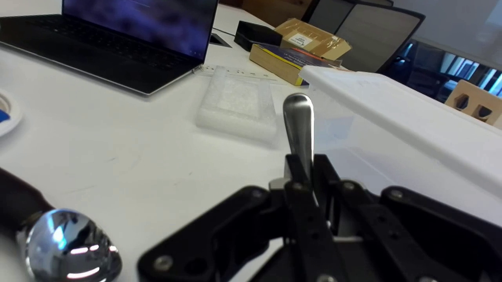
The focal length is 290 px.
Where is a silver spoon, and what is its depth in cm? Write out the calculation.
Position in the image: (299, 119)
Edge pixels: (287, 137), (313, 136)
Apparent size = sqrt((313 - 287)^2 + (137 - 136)^2) = 26 px
Physical size ≈ 1.6 cm
Distance from the camera = focal length * physical size / apparent size = 290 * 1.6 / 26 = 17.8 cm
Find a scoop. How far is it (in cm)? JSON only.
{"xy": [71, 247], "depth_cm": 17.5}
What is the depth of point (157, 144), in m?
0.345
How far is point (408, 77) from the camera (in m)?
3.497
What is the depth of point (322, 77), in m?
0.353
